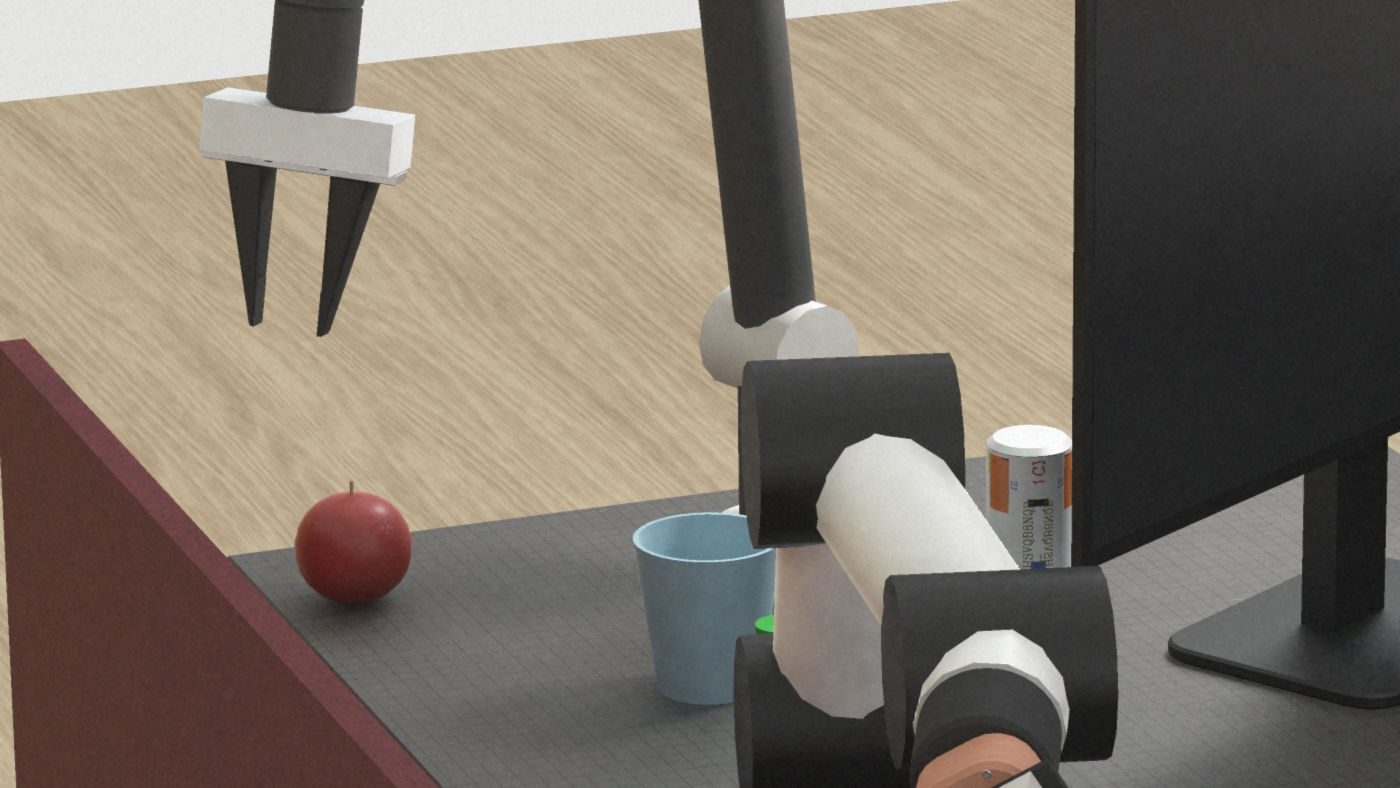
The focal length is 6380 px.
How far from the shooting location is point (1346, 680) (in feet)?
12.679

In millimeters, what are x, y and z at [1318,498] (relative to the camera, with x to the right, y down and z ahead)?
(381, 64, 3928)

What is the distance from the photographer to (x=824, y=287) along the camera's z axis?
24.878 feet

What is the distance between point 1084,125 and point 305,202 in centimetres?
439.1

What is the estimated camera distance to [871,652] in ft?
11.472

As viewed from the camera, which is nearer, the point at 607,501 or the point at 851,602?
the point at 851,602

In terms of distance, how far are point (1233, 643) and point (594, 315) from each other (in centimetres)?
359.5

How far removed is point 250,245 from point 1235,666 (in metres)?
0.657

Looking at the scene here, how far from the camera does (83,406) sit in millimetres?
3921

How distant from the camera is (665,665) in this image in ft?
12.689

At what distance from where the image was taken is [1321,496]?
3.926 m

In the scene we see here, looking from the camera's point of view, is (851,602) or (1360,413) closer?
(851,602)

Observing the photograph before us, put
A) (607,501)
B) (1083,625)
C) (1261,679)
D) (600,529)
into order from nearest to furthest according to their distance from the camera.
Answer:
(1083,625)
(1261,679)
(600,529)
(607,501)

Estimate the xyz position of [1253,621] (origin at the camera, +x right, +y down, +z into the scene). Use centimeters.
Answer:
(34.4, 14.1, 396.5)

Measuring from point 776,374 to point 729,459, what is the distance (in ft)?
11.629

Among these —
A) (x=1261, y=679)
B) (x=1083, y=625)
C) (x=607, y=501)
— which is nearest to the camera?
(x=1083, y=625)

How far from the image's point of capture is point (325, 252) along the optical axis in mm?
3763

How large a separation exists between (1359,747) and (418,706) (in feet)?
1.866

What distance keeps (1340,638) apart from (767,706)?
1.804 ft

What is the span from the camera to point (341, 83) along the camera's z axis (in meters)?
3.741

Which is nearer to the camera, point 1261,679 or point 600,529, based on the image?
point 1261,679

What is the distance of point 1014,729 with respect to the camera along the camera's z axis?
320.2cm

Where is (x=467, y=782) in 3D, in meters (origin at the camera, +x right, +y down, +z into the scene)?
(-0.137, 0.228, 3.748)
